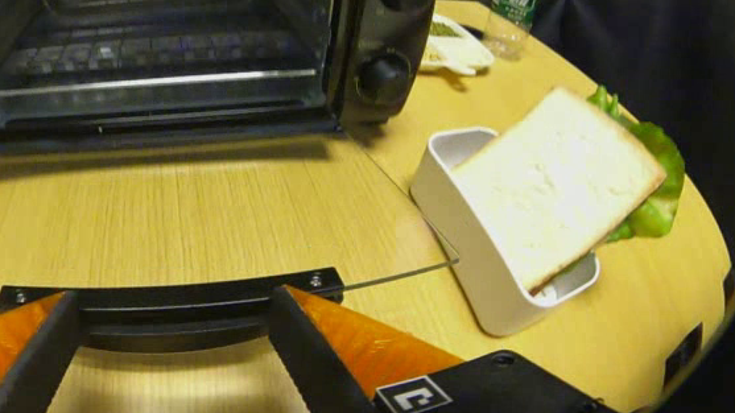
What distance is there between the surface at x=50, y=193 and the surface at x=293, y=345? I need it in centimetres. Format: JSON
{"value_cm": 18.9}
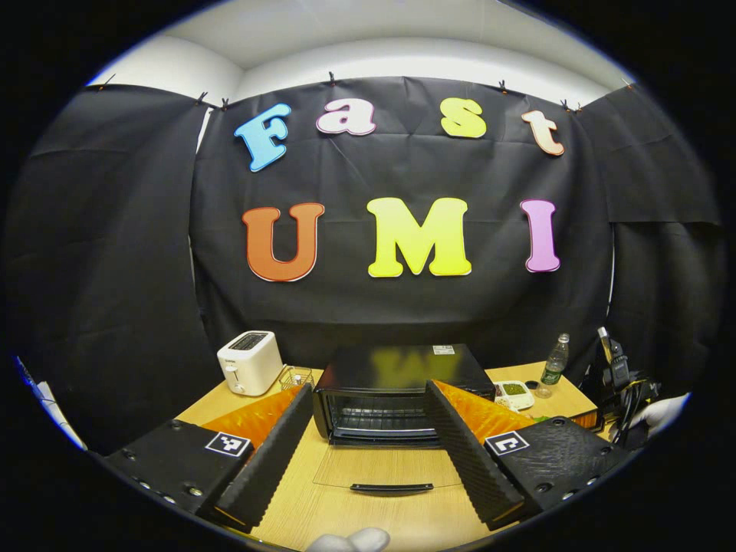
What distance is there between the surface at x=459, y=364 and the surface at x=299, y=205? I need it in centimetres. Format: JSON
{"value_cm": 68.5}
